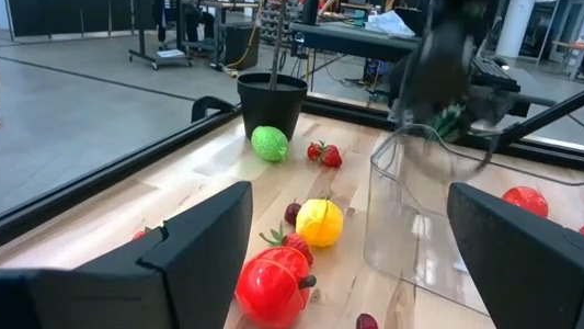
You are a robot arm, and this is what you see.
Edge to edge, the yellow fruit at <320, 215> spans 4.8 cm.
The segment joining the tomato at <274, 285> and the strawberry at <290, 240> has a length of 6.6 cm.
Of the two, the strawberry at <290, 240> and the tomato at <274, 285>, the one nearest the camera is the tomato.
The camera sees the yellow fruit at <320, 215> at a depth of 36.5 cm.
